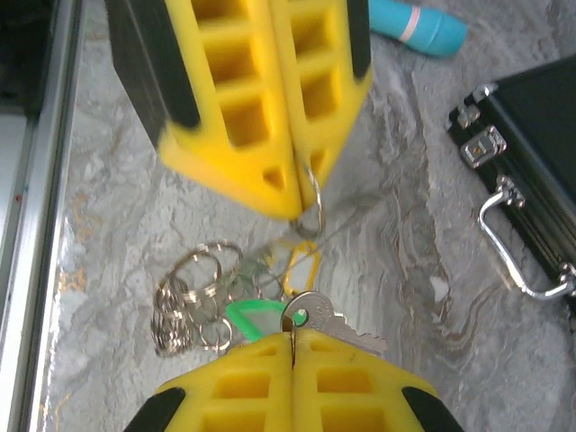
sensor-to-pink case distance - No pink case in view
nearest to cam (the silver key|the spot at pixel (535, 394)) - The silver key
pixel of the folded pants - Can't see any folded pants
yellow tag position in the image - (302, 268)
